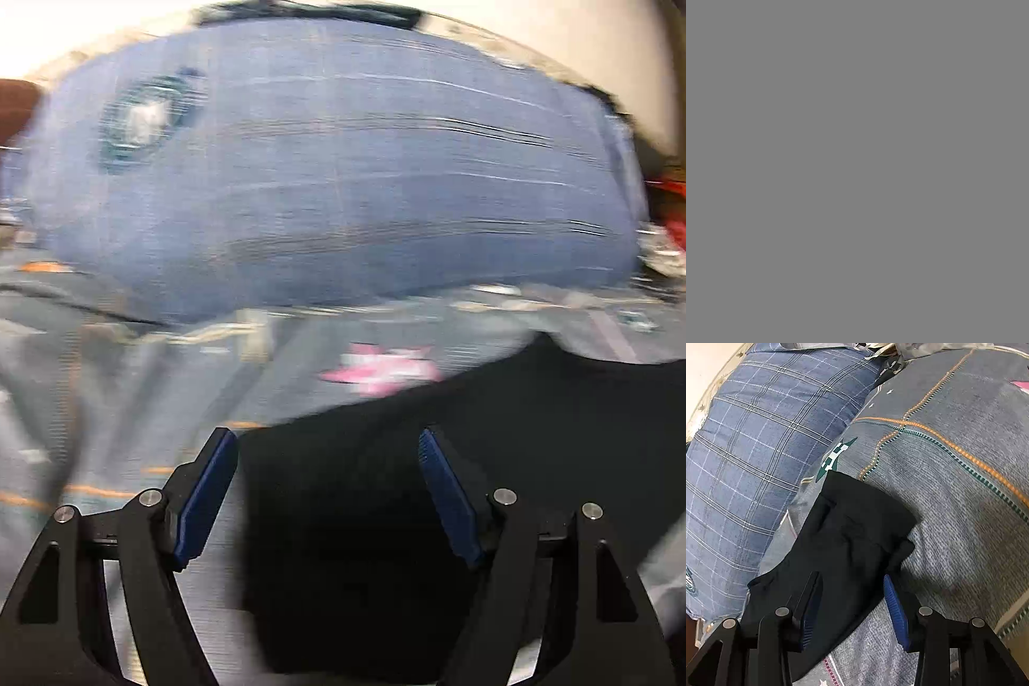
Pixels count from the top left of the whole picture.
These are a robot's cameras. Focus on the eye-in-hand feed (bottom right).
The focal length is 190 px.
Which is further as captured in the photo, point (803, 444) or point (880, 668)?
point (803, 444)

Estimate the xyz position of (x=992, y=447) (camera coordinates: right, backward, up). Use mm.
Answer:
(112, -116, 58)

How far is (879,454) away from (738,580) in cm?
61.0

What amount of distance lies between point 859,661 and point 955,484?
175 millimetres

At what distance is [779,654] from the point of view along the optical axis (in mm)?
48

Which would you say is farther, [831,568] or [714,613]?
[714,613]

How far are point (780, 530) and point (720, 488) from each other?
0.263 meters

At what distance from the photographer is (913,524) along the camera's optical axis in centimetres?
14.8

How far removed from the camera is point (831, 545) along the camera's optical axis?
0.626 feet

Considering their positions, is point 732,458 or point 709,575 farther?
point 709,575

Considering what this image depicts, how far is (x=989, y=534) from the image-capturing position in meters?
0.103

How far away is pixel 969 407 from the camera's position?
140mm

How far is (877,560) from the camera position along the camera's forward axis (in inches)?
5.69

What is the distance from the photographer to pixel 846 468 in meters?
0.258

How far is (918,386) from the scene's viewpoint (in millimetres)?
217

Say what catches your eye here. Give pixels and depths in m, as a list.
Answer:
- black pants [846,538]: 0.178 m
- blue checked pillow [747,478]: 0.443 m
- grey bedspread [981,508]: 0.113 m

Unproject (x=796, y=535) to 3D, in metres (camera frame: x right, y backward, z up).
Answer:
(-0.098, -0.286, -0.033)

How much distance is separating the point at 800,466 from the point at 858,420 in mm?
216
